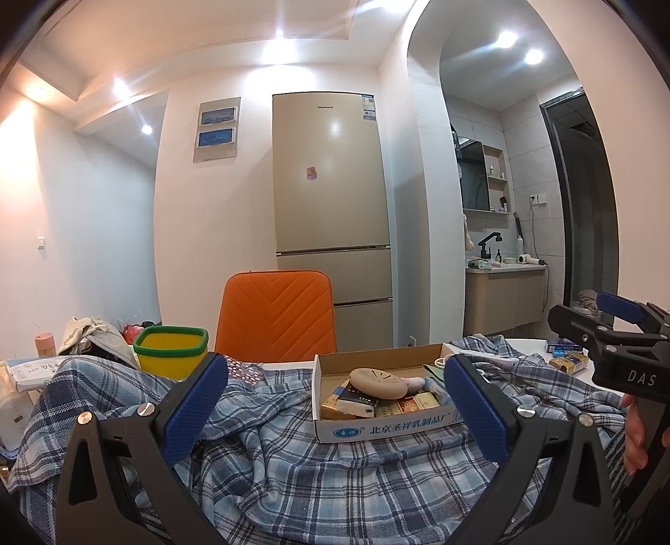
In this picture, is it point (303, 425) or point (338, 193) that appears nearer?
point (303, 425)

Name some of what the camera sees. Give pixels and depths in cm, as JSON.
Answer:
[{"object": "orange chair", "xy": [277, 317], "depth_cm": 72.0}, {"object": "blue plaid cloth", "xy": [335, 474], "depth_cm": 21.1}, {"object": "shallow cardboard box", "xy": [377, 432], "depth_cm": 26.6}, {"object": "fridge", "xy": [331, 218], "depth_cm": 113.4}]

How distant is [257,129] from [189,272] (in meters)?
1.087

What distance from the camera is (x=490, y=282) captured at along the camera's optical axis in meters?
1.349

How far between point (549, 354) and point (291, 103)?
4.582ft

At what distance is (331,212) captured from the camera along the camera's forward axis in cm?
113.1

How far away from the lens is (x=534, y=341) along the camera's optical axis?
1.580 ft

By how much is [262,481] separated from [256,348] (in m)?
0.561

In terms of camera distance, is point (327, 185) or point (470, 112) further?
point (470, 112)

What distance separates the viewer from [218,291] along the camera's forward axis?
5.238 feet

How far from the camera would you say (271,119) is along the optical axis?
151.1cm

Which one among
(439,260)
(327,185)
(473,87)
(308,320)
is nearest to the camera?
(308,320)

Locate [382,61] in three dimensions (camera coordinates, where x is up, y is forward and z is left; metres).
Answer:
(1.703, 1.447, -0.380)

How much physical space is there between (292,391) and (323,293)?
341 mm

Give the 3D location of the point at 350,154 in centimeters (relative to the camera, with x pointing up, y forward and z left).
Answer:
(59.4, 111.8, -7.8)

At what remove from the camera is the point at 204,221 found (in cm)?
153.2

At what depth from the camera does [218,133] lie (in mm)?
1466

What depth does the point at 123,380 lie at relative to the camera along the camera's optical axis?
14.8 cm
